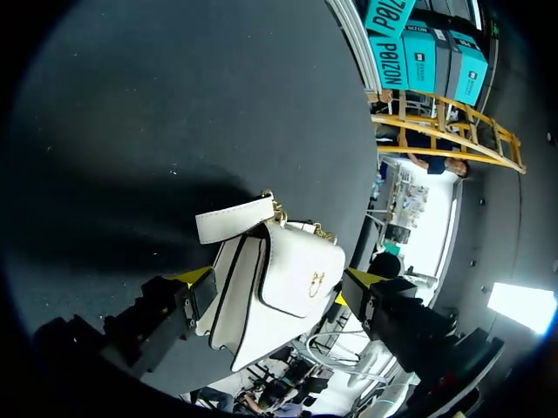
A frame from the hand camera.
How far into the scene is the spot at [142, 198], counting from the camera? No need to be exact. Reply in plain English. The spot at [142, 198] sits 9 centimetres from the camera.
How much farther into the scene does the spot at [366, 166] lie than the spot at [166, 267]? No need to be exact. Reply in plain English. The front-to-back separation from the spot at [166, 267] back to the spot at [366, 166] is 43 centimetres.
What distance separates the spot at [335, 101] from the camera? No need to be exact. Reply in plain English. The spot at [335, 101] appears at a camera distance of 27 centimetres.
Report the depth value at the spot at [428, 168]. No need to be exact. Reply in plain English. The photo places the spot at [428, 168] at a depth of 148 centimetres.
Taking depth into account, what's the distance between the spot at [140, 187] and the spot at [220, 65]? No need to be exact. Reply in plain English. distance from the spot at [140, 187] to the spot at [220, 65] is roughly 11 centimetres
